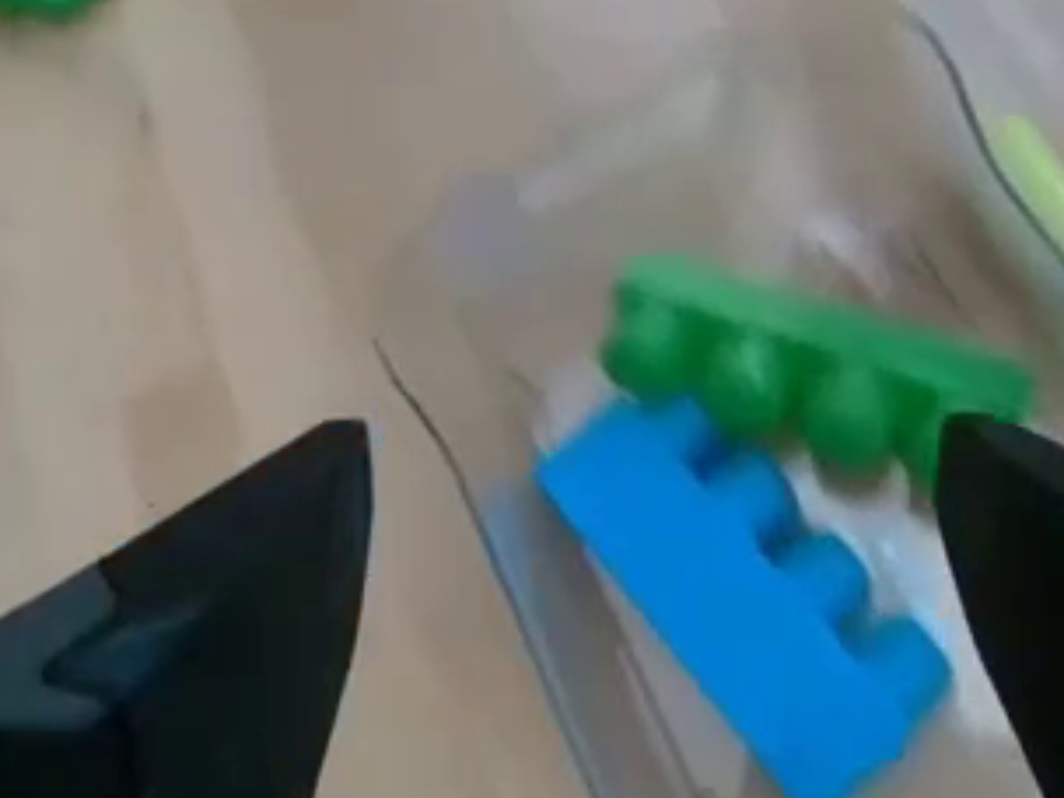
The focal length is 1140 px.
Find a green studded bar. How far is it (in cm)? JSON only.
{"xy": [817, 362], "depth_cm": 33.6}
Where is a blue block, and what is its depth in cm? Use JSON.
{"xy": [750, 565], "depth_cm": 33.0}
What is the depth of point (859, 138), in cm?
40.5
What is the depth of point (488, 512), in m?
0.40
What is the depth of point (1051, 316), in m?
0.36
